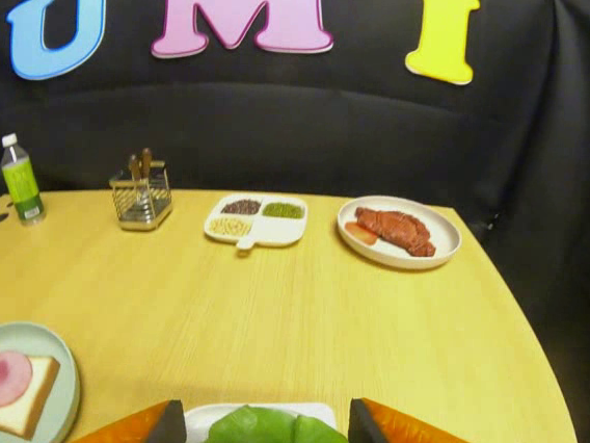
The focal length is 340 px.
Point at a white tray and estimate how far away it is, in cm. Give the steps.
Location: (276, 231)
Endpoints: (206, 218), (305, 226)
Size in the image = sqrt((305 - 206)**2 + (226 - 218)**2) = 99 px
Physical size ~ 16.2 cm
Distance = focal length * physical size / size in the image = 340 * 16.2 / 99 = 55.6 cm
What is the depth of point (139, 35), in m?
0.500
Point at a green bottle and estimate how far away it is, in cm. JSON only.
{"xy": [18, 171], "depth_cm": 50.7}
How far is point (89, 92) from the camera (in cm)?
58.4
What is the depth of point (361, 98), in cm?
59.0
